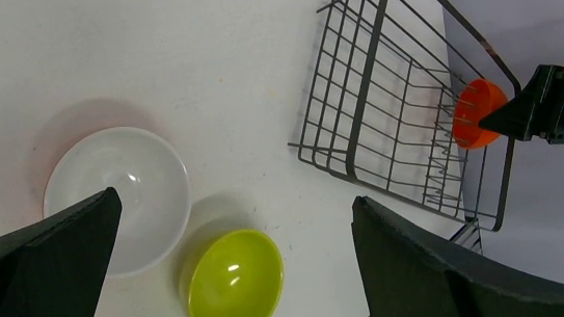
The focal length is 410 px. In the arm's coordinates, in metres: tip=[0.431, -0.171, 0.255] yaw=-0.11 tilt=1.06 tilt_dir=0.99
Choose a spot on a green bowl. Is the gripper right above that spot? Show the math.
Green bowl: pixel (235, 286)
Where the gripper would land: (64, 176)
Offset right in the picture: about 0.170 m
Offset up in the picture: about -0.119 m
Picture right, in the arm's axes = (cos(yaw), sin(yaw)) = (cos(-0.11), sin(-0.11)) = (0.994, -0.110)
Picture up, in the arm's axes = (-sin(yaw), cos(yaw)) = (0.110, 0.994)
Move = offset right * picture right + offset up * picture up = 0.170 * (0.994, -0.110) + (-0.119) * (0.110, 0.994) = (0.156, -0.137) m
Goal = tip + move = (0.431, -0.171) + (0.156, -0.137) = (0.587, -0.308) m
Distance to move = sqrt(0.156^2 + (-0.137)^2) = 0.208 m
Lined up (within 0.02 m)? 0.208 >= 0.02, so no
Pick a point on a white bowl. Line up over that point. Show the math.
White bowl: pixel (129, 159)
Where the gripper would land: (64, 176)
Offset right in the picture: about 0.055 m
Offset up in the picture: about 0.014 m
Picture right, in the arm's axes = (cos(yaw), sin(yaw)) = (cos(-0.11), sin(-0.11)) = (0.994, -0.110)
Picture up, in the arm's axes = (-sin(yaw), cos(yaw)) = (0.110, 0.994)
Move = offset right * picture right + offset up * picture up = 0.055 * (0.994, -0.110) + 0.014 * (0.110, 0.994) = (0.056, 0.008) m
Goal = tip + move = (0.431, -0.171) + (0.056, 0.008) = (0.487, -0.163) m
Distance to move = sqrt(0.056^2 + 0.008^2) = 0.057 m
Lined up already (within 0.02 m)? 0.057 >= 0.02, so no
